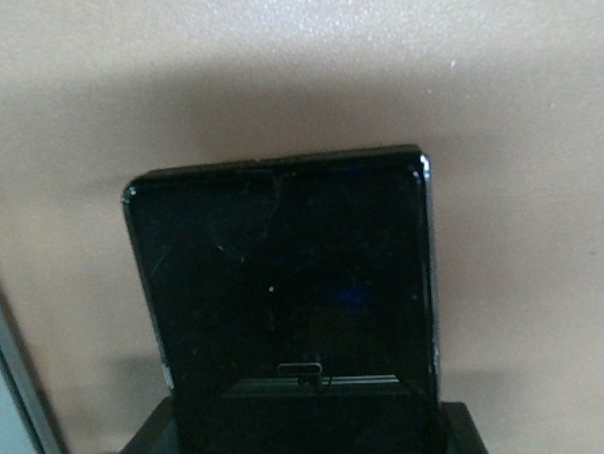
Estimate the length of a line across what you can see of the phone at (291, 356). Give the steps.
True size ≈ 7.1 cm
Edge pixels: (164, 369), (436, 343)
Size in pixels = √((436 - 164)² + (369 - 343)²) = 273 px
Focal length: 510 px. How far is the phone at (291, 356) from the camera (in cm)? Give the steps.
Depth = focal length · true size / size in pixels = 510 · 7.1 / 273 = 13.3 cm
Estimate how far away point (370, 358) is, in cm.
13.0
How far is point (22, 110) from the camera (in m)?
0.127
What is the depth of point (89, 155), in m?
0.130
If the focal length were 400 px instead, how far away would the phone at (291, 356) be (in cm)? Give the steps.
Depth = focal length · true size / size in pixels = 400 · 7.1 / 273 = 10.4 cm
